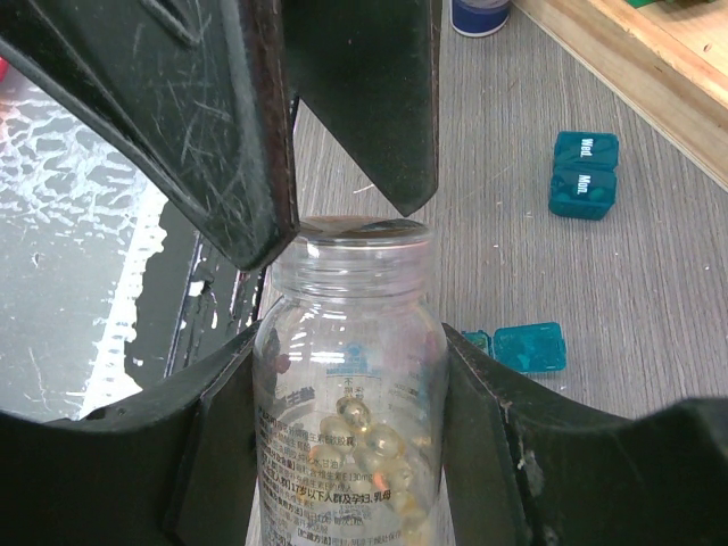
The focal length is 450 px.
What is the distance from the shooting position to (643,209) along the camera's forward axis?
0.304 meters

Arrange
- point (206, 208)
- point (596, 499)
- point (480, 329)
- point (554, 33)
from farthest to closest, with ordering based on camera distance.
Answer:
point (554, 33) → point (480, 329) → point (206, 208) → point (596, 499)

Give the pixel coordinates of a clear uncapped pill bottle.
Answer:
(347, 399)

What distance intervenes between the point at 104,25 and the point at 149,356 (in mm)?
311

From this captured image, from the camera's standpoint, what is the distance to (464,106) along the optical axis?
36.4cm

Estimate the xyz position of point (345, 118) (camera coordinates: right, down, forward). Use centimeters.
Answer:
(-0.4, -4.8, 13.6)

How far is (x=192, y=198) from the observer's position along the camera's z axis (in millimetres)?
76

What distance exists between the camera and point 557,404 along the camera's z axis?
77mm

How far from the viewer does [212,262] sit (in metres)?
0.362

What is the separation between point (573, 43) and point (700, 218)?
166mm

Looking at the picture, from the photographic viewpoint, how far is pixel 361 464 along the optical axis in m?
0.099

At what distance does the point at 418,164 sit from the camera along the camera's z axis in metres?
0.129

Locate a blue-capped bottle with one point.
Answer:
[478,14]

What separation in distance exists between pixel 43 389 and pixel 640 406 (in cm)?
42.8

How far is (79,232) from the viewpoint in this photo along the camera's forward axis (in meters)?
0.401

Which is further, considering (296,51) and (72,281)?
(72,281)

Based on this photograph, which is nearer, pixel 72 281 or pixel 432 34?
pixel 432 34

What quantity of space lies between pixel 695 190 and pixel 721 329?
9.7cm

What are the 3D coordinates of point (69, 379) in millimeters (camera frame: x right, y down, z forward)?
(-228, 80, 350)
